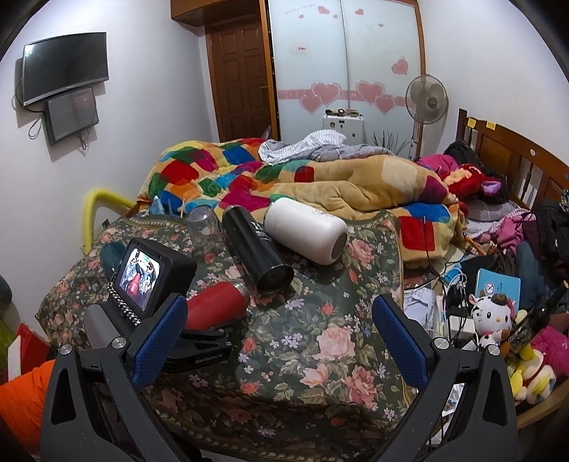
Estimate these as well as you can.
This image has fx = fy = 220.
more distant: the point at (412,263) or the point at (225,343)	The point at (412,263)
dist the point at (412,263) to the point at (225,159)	95 cm
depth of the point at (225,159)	106 cm
